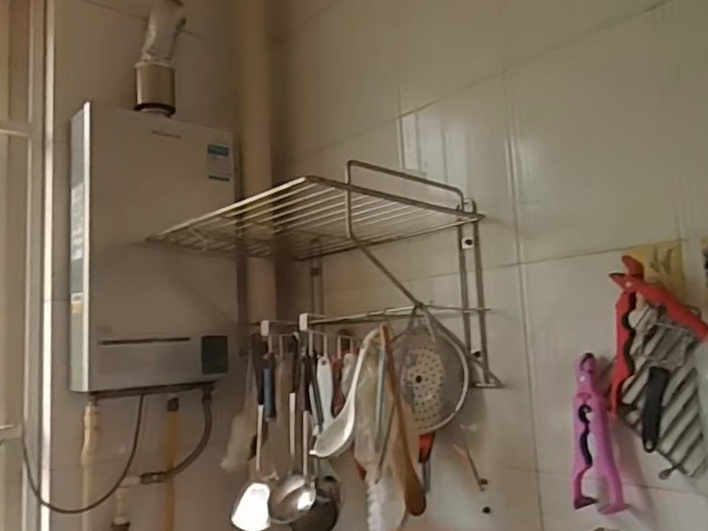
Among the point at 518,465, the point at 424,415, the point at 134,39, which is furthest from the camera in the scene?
the point at 134,39

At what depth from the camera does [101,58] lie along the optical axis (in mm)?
1273

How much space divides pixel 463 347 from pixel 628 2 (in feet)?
1.877

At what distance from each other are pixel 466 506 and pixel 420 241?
18.03 inches

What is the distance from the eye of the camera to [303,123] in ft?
4.562

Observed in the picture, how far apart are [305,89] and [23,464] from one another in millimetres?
964

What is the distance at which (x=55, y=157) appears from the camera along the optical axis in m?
1.255

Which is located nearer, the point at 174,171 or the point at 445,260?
the point at 445,260

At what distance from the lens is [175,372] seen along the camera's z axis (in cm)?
120.7

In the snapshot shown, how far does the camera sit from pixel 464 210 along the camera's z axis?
1043 millimetres

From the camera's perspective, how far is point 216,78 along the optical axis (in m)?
1.419

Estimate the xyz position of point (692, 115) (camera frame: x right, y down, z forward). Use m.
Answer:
(0.449, -0.199, 0.817)

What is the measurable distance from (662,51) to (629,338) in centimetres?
38.4

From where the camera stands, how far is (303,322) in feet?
3.231

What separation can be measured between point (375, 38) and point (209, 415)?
0.846 meters

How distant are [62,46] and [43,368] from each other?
657 millimetres

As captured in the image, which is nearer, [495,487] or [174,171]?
[495,487]

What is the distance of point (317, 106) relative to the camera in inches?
52.89

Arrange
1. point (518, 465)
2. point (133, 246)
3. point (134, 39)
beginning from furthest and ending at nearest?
point (134, 39)
point (133, 246)
point (518, 465)

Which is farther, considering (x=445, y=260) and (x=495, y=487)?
(x=445, y=260)

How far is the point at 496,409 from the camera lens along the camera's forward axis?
0.987 m

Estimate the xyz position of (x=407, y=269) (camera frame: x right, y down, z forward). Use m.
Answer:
(0.099, 0.008, 1.139)

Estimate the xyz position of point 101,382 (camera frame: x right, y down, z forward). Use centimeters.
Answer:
(-46.1, 21.4, 112.1)
